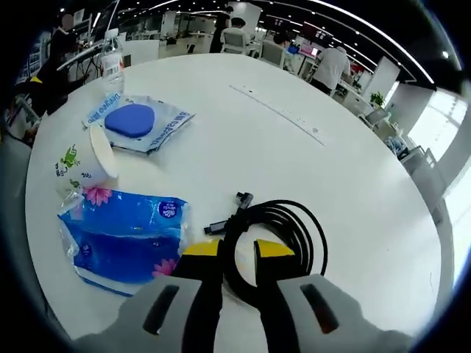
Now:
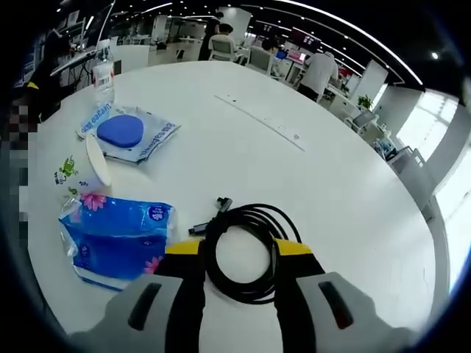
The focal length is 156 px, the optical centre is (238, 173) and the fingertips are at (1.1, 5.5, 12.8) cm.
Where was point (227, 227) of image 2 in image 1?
[248, 226]
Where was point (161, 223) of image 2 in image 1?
[173, 221]
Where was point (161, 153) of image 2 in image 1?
[174, 144]
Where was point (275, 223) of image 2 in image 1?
[299, 221]
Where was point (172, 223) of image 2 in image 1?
[186, 222]
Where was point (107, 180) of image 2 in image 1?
[112, 171]
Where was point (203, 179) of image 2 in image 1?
[220, 172]
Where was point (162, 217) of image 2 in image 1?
[174, 214]
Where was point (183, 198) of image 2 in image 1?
[198, 192]
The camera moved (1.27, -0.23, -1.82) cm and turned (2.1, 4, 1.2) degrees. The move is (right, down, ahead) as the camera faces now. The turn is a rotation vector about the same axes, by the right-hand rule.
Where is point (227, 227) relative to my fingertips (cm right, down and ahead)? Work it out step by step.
In image 1: (248, 226)
Lens distortion: too large to triangulate
Estimated depth ≈ 16.5 cm
Right of the camera ≈ -1.2 cm
Down from the camera ≈ 6.0 cm
From the fingertips = (right, down, depth) - fingertips = (-1.2, 6.0, 16.5) - (1.1, 5.5, 12.8) = (-2.3, 0.5, 3.7) cm
Would closing now pinch that exact spot? no
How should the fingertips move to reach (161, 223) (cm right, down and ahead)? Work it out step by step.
In image 1: (173, 221)
Lens distortion: too large to triangulate
Estimated depth ≈ 13.4 cm
Right of the camera ≈ -7.6 cm
Down from the camera ≈ 4.9 cm
From the fingertips = (right, down, depth) - fingertips = (-7.6, 4.9, 13.4) - (1.1, 5.5, 12.8) = (-8.7, -0.6, 0.6) cm
Would closing now pinch that exact spot? no
